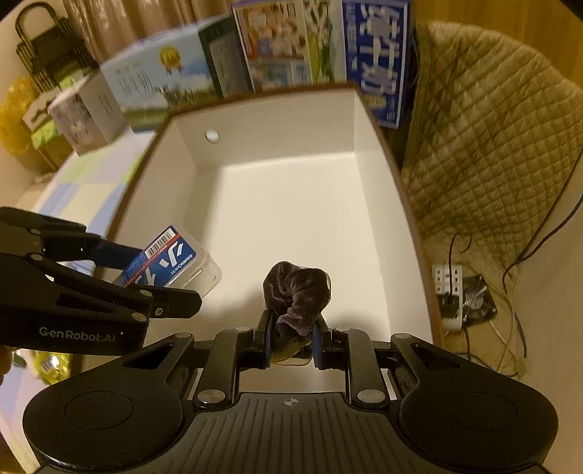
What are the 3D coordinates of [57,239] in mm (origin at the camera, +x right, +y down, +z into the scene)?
(-154, -9, 131)

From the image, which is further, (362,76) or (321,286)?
(362,76)

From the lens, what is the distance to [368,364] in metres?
0.072

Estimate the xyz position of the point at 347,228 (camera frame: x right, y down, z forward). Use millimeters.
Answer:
(63, -26, 303)

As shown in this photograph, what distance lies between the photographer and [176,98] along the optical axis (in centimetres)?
42.1

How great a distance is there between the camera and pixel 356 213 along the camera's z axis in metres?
0.312

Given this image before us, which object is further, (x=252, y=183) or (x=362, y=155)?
(x=252, y=183)

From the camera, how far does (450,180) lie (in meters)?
0.458

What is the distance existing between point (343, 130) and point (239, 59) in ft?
0.918

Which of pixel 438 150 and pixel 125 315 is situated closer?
pixel 125 315

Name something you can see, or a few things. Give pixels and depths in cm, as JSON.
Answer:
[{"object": "dark purple velvet scrunchie", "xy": [297, 295], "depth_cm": 12.6}]

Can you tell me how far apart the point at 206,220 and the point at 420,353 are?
31.1cm

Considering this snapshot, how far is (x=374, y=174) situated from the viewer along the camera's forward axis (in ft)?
0.852

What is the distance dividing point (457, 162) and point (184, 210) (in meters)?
0.470

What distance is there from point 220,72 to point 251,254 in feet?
1.084

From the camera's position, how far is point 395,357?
0.081m

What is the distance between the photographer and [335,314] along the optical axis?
0.835ft

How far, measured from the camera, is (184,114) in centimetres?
30.3
